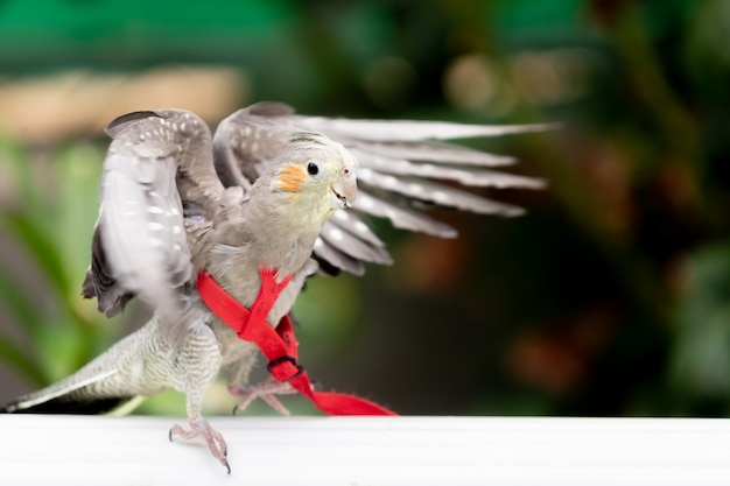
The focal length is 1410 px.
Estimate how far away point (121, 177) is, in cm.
49.0
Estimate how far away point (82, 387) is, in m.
0.585
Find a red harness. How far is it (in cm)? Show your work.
Pixel: (276, 340)
Edge pixels: (204, 270), (393, 413)
Size in the image = sqrt((393 - 204)^2 + (413 - 270)^2) = 237 px
True size: about 9.0 cm
Depth = focal length * true size / size in the image = 1410 * 9.0 / 237 = 53.5 cm
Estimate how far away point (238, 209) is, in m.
0.526
